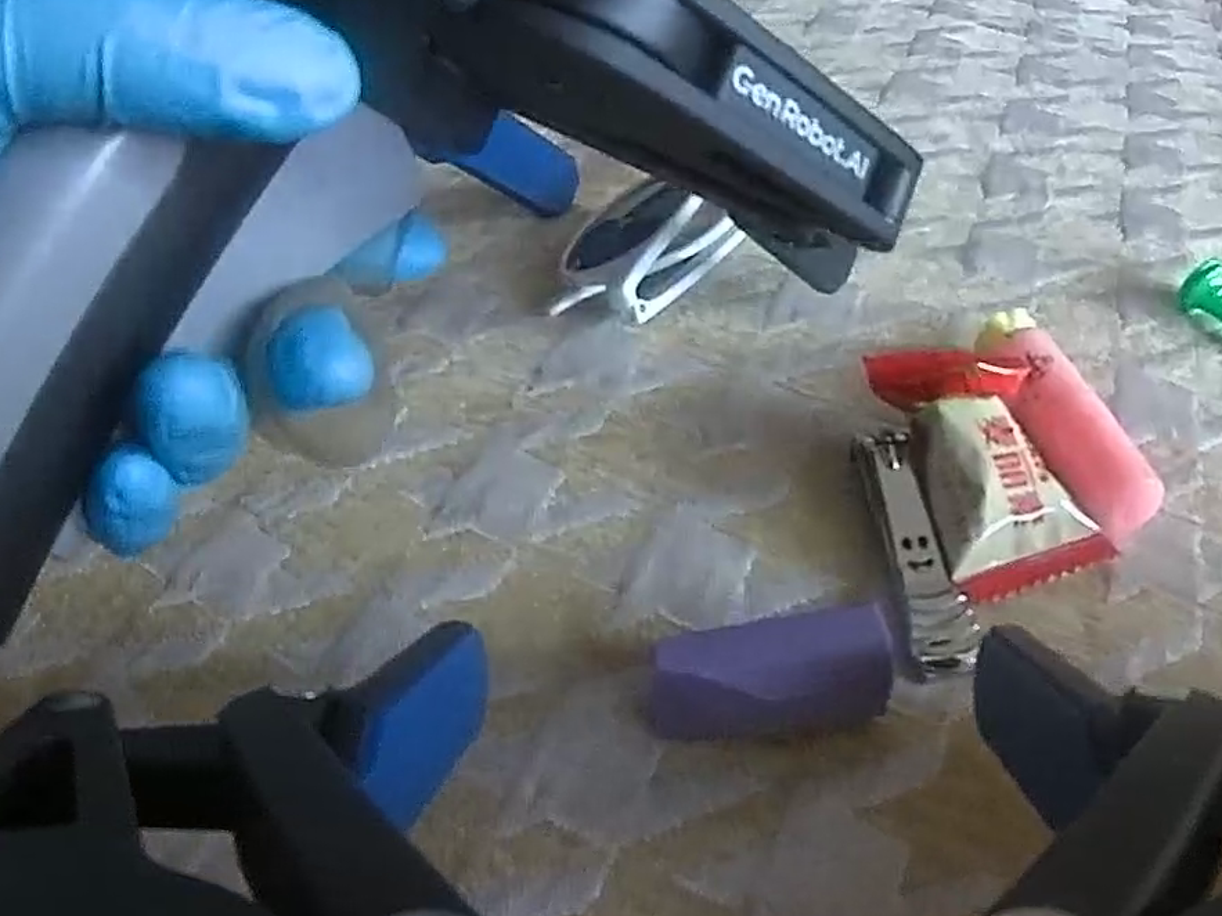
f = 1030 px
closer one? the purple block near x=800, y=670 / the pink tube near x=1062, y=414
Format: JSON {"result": "purple block"}
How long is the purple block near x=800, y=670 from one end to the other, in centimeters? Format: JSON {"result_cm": 3.9}
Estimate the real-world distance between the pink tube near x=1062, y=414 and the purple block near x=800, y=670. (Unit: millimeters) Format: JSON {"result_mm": 85}
